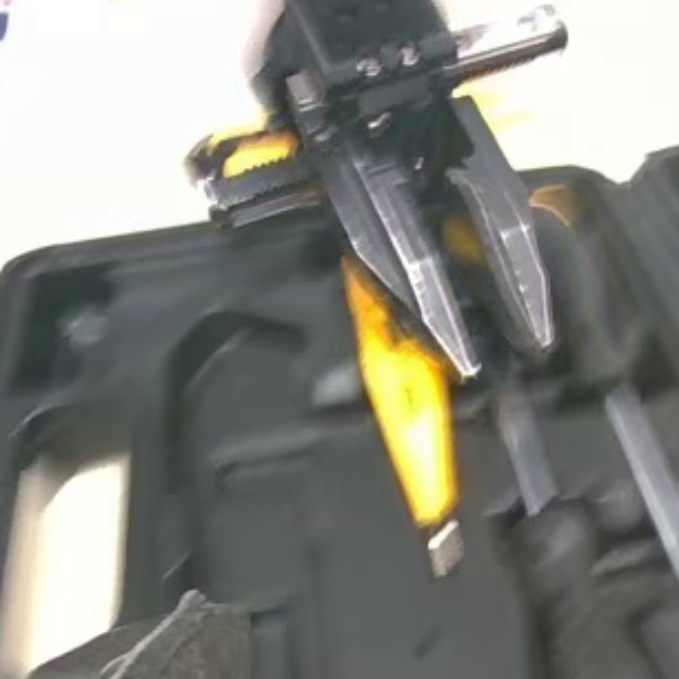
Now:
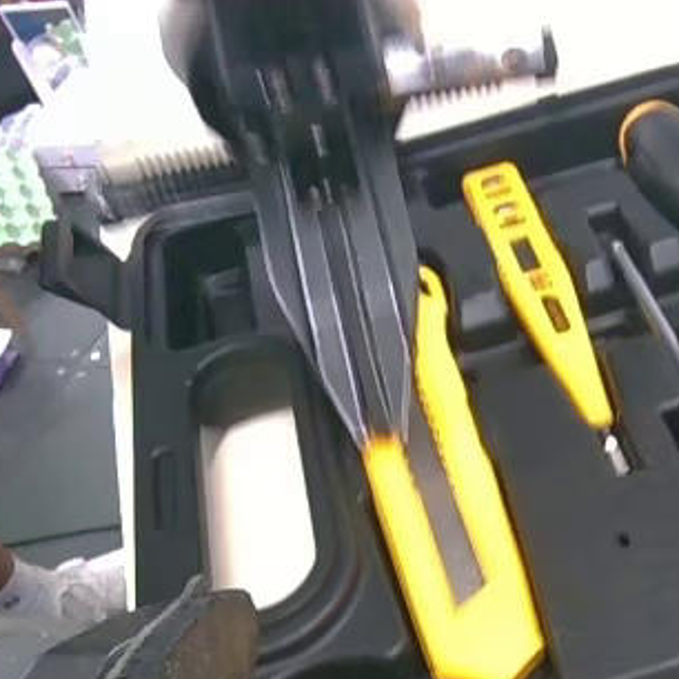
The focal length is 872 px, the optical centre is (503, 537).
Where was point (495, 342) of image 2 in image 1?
[345, 422]
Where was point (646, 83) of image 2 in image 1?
[535, 181]
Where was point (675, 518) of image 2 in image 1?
[481, 627]
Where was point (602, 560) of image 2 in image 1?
[400, 665]
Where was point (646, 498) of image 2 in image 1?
[456, 603]
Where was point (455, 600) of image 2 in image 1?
out of view
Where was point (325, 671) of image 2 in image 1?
out of view
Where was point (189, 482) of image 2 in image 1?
out of view
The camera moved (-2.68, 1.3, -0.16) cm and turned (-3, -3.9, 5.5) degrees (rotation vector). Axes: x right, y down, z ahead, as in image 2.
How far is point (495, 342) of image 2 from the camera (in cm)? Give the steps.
Same point in image 1: (345, 422)
Lens distortion: small
Without the rotation = (345, 422) rotated by (3, 3.9, -5.5) degrees = (392, 390)
Parallax in x = 392 - 495 = -103 px
Pixels from centre = 392 - 503 = -111 px
Depth = (focal length · move right - pixels from centre · move ahead) / parallax = (872 · (-2.68) - (-111) · (-0.16)) / (-103) = (-2336.96 - 17.76) / (-103) = -2354.72 / (-103) = 22.9 cm
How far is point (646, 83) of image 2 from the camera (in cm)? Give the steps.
Same point in image 1: (535, 181)
Lens distortion: small
Without the rotation = (535, 181) rotated by (3, 3.9, -5.5) degrees = (559, 121)
Parallax in x = 559 - 646 = -87 px
Pixels from centre = 559 - 503 = 56 px
Depth = (focal length · move right - pixels from centre · move ahead) / parallax = (872 · (-2.68) - 56 · (-0.16)) / (-87) = (-2336.96 - (-8.96)) / (-87) = -2328 / (-87) = 26.8 cm
